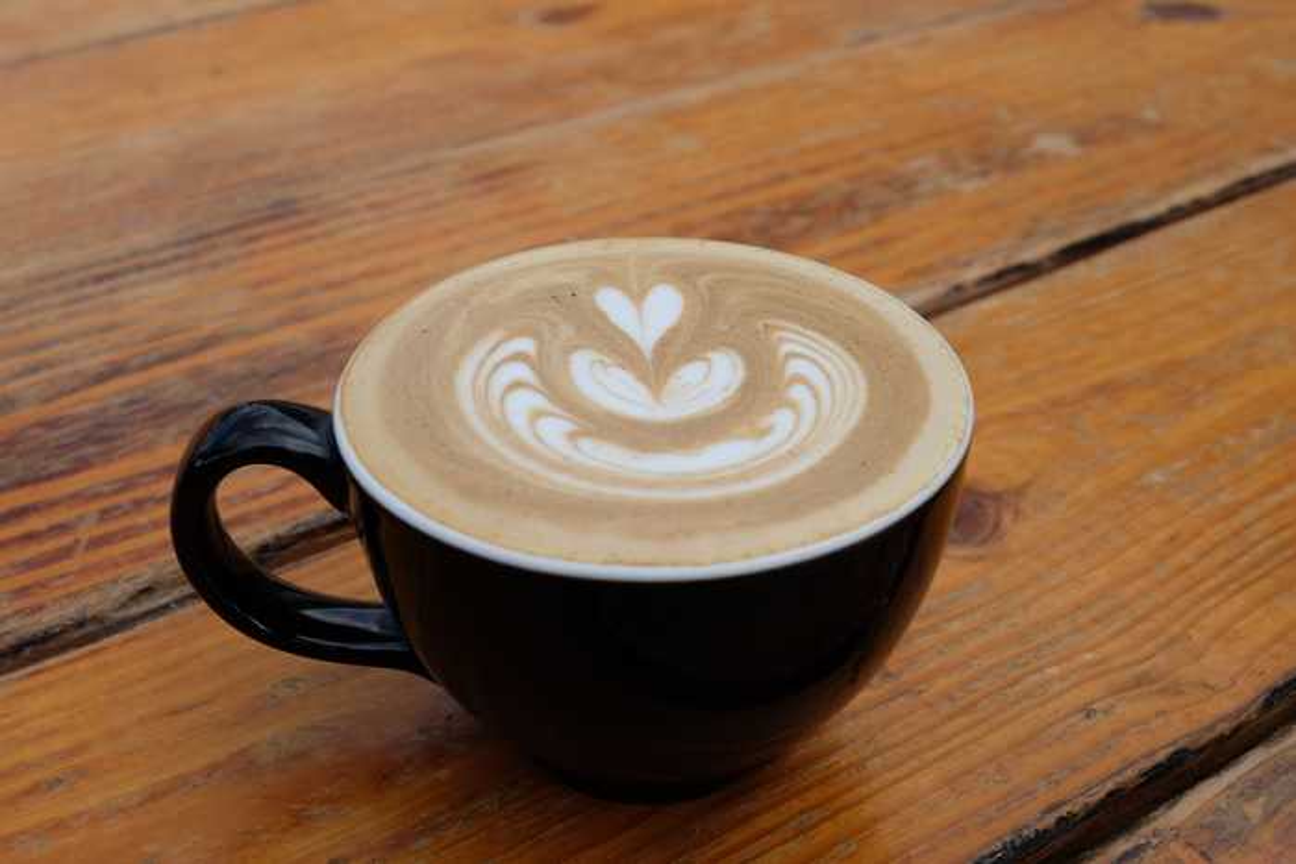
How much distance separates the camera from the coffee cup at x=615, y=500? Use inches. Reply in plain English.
The camera is separated from the coffee cup at x=615, y=500 by 14.5 inches.

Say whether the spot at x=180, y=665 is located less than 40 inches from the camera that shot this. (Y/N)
Y

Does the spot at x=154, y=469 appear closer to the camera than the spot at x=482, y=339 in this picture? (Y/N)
N

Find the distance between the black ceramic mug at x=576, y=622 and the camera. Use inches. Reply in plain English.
The range from the camera to the black ceramic mug at x=576, y=622 is 14.1 inches.

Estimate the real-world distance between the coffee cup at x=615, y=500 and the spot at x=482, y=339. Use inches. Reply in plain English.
A straight line from the coffee cup at x=615, y=500 to the spot at x=482, y=339 would be 2.2 inches long.

